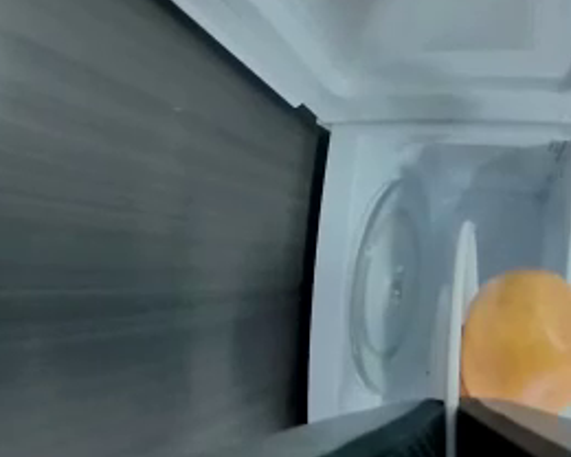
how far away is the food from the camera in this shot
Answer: 10.1 centimeters
